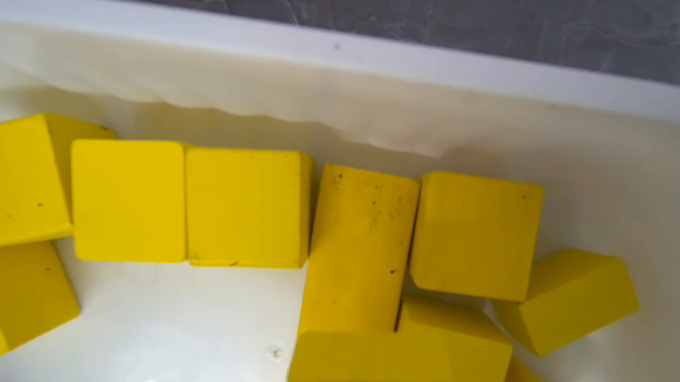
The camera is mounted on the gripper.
<question>Which edge of the photo, left or right, is the small yellow block at (478, 223) nearer to?
1) left
2) right</question>
<answer>2)</answer>
<question>Within the frame, could more equal-width items be lined up side by side to the left of the small yellow block at (478, 223) than to its right?
1) no
2) yes</question>
<answer>2)</answer>
